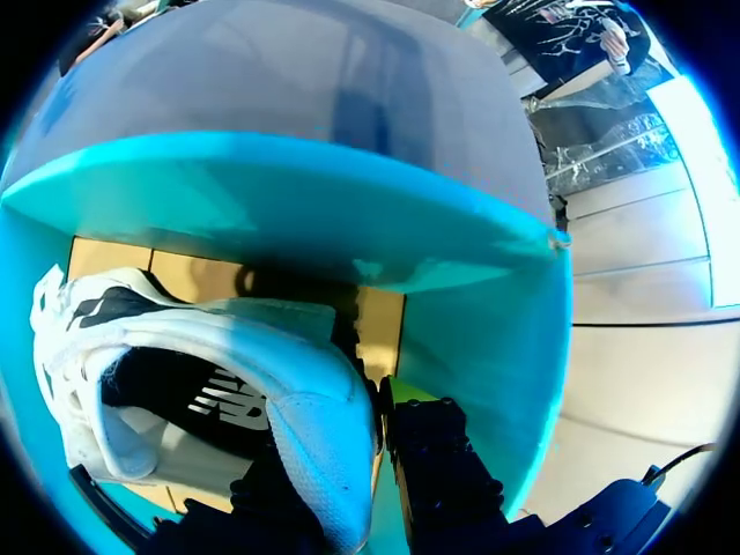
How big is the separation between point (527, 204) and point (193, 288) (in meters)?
0.375

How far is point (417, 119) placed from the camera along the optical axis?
0.226 meters

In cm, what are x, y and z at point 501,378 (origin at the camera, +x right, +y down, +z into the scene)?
(5.4, 3.9, 8.3)

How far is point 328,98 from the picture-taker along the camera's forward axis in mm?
200

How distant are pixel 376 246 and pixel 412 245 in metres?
0.014

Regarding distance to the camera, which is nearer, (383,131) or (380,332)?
(380,332)

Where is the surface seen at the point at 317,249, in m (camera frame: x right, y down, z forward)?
(-0.022, -0.014, 0.102)

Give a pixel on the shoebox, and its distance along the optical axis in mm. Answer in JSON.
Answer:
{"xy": [486, 335], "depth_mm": 98}

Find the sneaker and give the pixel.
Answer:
(232, 360)

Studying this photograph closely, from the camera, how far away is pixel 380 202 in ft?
0.189

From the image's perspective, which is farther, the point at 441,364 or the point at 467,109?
the point at 467,109

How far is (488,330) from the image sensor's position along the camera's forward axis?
0.097m

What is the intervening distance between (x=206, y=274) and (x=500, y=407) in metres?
0.197

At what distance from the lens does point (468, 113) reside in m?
0.253

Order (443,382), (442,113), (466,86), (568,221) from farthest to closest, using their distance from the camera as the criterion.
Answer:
(568,221), (466,86), (442,113), (443,382)

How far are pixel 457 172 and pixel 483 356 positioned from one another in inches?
8.11

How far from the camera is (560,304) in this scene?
0.206ft

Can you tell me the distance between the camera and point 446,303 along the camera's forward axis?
134 mm

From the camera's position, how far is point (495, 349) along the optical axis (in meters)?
0.090
